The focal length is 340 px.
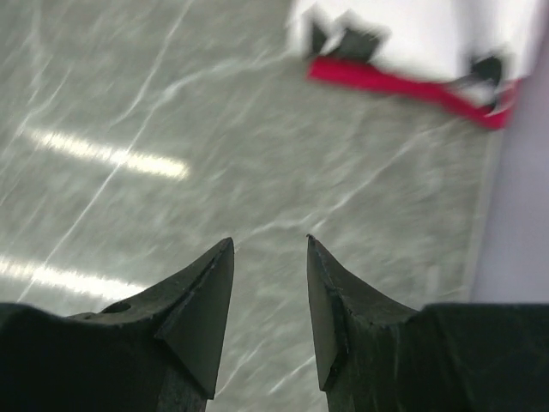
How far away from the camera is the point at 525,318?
0.033 metres

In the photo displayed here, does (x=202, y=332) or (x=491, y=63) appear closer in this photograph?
(x=202, y=332)

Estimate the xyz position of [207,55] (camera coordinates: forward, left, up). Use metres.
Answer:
(0.366, 0.081, 0.162)

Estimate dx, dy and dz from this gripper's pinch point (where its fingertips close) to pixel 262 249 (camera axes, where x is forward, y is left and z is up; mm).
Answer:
(215, 15, -30)

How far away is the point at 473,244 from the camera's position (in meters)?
0.381

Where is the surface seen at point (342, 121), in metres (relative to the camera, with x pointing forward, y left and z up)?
(0.374, -0.068, 0.092)

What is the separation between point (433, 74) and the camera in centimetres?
32.6

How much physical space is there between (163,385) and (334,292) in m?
0.045

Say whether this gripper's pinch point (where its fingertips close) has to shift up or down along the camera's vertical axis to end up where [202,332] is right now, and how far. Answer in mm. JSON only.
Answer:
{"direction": "down", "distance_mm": 18}

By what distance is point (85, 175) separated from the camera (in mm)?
354

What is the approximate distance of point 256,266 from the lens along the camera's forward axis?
36.3 cm

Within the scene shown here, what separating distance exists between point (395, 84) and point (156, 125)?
259 mm

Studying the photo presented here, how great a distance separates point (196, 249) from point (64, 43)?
262 millimetres

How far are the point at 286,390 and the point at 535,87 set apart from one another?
1.448 ft

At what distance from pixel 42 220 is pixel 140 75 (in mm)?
185

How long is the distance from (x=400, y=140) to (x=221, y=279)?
0.316 m

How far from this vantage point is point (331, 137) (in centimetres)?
37.3

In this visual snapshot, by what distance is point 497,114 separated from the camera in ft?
1.173

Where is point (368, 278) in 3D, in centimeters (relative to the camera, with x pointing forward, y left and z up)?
(37.1, -9.6, -8.2)

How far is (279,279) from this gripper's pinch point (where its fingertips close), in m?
0.224

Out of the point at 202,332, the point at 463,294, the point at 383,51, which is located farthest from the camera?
the point at 463,294

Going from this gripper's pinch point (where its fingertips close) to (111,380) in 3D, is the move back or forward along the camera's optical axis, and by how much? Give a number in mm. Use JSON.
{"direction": "back", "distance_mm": 97}

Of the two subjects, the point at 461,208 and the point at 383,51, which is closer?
the point at 383,51

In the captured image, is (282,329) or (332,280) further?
(282,329)

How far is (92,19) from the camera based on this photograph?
14.16 inches

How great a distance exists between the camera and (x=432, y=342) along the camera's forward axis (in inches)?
1.30

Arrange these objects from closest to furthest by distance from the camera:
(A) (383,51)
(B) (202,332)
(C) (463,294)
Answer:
(B) (202,332) < (A) (383,51) < (C) (463,294)
